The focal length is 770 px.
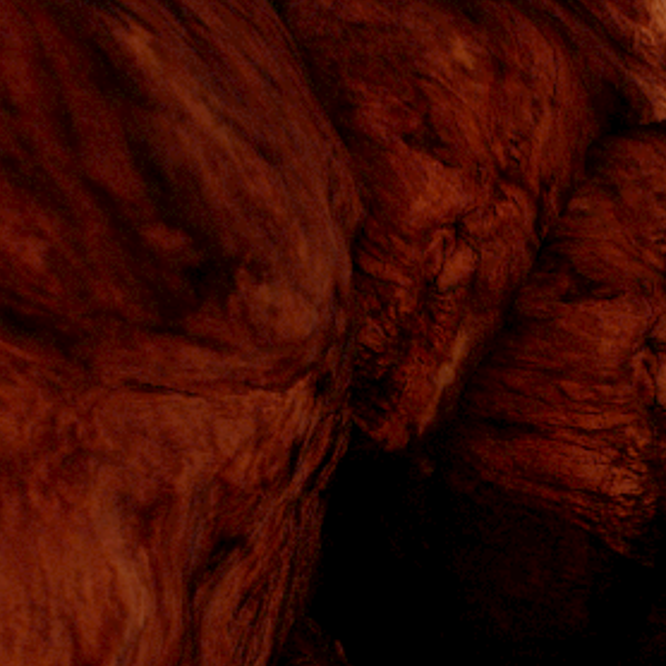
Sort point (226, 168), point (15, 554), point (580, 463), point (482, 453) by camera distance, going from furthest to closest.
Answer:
point (482, 453) → point (580, 463) → point (226, 168) → point (15, 554)

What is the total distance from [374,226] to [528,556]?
290 inches

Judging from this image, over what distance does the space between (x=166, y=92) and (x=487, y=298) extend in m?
7.73

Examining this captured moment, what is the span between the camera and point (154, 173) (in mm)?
10369

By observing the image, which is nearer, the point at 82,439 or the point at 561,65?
the point at 82,439

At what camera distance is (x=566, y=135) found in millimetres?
16555

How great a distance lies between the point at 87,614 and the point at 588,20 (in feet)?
53.6

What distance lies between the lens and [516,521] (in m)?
15.4

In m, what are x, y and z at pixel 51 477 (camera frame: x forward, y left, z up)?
(8.45, 2.81, -1.55)

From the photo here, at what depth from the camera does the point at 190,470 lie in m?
9.74

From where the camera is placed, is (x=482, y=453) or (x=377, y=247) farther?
(x=482, y=453)

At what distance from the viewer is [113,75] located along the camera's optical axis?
10446mm

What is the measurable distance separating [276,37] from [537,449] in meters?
9.10

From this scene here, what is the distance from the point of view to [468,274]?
15919 mm

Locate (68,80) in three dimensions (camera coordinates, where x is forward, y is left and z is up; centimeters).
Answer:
(1002, 284, 273)

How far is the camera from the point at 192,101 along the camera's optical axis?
11.2 meters

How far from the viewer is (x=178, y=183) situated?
10559mm

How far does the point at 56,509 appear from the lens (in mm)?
8285

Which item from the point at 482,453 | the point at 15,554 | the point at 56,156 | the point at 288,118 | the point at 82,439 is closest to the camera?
the point at 15,554

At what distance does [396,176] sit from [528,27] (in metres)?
4.28

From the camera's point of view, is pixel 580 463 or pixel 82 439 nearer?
pixel 82 439

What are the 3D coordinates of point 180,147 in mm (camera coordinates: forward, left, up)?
(10774, 1788, 2239)

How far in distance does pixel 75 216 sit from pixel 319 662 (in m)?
9.14
